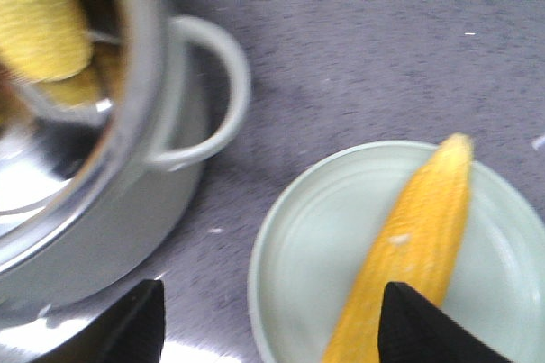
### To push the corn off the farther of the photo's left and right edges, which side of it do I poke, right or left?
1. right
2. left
1

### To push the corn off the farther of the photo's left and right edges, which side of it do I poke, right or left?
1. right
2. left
1

